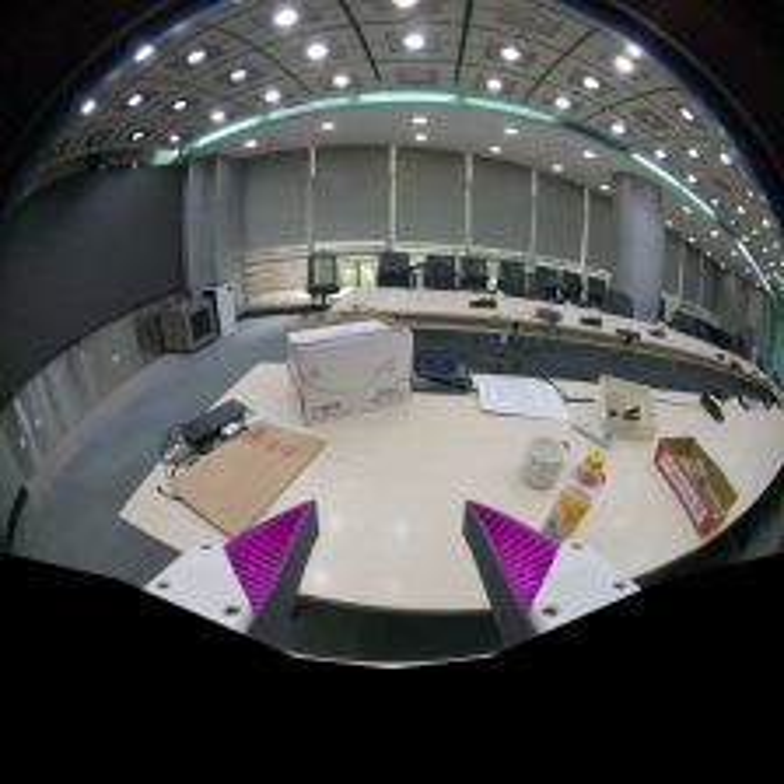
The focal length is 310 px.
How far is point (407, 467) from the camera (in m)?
0.663
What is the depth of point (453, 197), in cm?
456.4
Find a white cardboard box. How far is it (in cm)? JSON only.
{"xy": [348, 365], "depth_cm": 75.8}
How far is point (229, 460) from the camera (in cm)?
63.6
